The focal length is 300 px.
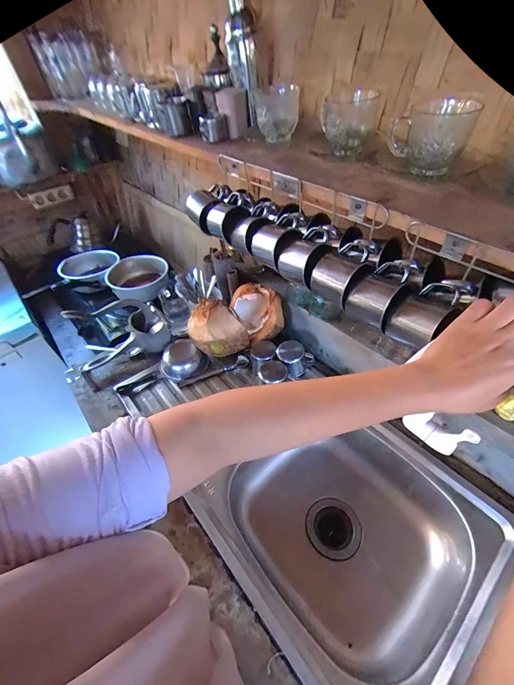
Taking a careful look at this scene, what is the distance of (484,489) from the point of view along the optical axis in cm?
53.9

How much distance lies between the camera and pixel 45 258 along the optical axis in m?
1.393

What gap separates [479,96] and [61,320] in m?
1.222

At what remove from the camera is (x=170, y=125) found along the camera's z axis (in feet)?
2.200

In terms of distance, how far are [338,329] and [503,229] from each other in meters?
0.377

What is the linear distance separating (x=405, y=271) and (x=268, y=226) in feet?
0.783

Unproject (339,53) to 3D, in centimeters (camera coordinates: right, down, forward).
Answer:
(14.3, -50.6, 52.0)

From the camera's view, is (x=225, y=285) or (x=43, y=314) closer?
(x=225, y=285)

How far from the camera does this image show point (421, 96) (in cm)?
45.7

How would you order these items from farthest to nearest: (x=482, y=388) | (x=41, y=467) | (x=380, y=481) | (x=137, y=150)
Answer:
(x=137, y=150), (x=380, y=481), (x=482, y=388), (x=41, y=467)

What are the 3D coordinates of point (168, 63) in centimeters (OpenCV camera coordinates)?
(-25.4, -80.5, 85.8)

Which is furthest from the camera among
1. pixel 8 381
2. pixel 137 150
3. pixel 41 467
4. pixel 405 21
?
pixel 137 150

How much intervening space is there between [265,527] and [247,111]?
861mm

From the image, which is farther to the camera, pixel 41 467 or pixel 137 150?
pixel 137 150

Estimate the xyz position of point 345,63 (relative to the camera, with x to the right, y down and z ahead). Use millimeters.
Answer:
(154, -486, 519)

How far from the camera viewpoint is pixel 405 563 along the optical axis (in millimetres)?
546

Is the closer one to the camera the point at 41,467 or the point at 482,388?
the point at 41,467

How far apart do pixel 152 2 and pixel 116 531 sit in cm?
124.8

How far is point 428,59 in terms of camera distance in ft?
1.434

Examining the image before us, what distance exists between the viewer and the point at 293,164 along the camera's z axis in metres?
0.502

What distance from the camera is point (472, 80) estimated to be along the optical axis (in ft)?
1.374

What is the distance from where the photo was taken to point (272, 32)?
0.593m

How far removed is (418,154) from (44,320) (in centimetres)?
118.0
